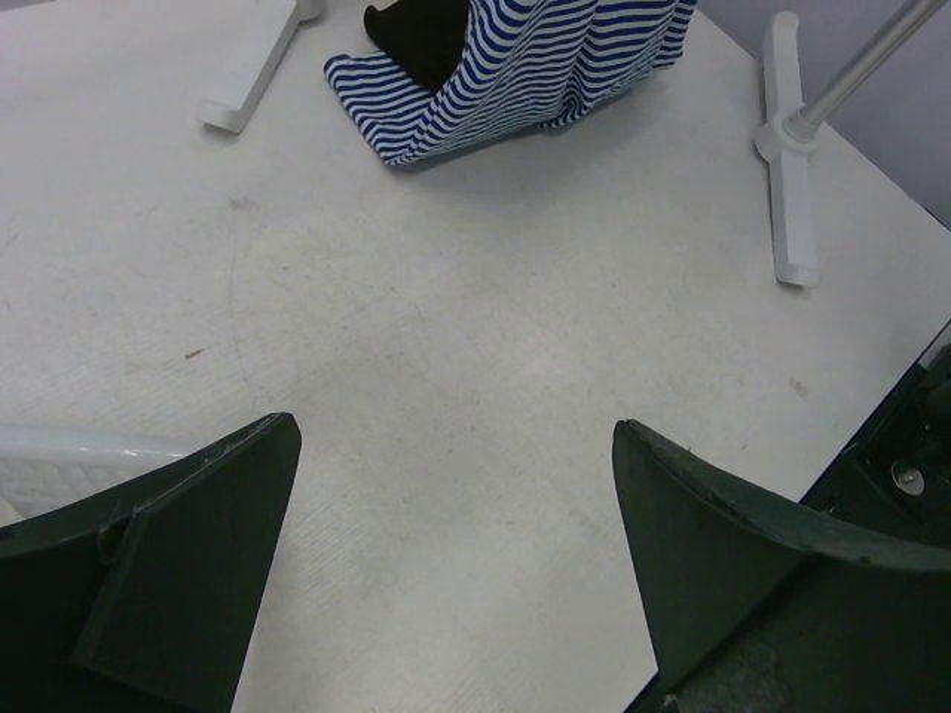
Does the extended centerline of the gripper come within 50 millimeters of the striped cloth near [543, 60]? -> no
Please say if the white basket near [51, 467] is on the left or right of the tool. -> left
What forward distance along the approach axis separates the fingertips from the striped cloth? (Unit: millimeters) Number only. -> 372
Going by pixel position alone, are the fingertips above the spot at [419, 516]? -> yes
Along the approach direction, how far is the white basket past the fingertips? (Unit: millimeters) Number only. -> 44
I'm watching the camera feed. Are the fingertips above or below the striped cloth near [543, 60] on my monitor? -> below
